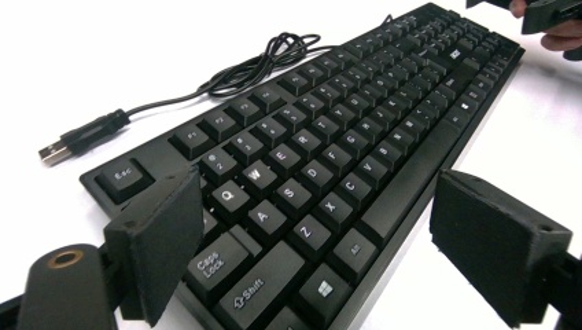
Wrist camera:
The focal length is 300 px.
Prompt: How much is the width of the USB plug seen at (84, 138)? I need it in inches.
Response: About 0.5 in.

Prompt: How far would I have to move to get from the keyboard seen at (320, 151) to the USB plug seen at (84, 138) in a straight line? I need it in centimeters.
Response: Around 13.0 cm, point to point.

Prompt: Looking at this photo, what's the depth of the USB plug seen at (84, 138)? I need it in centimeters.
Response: It's 15.9 cm away.

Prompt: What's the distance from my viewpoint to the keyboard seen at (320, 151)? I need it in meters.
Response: Looks like 0.175 m.

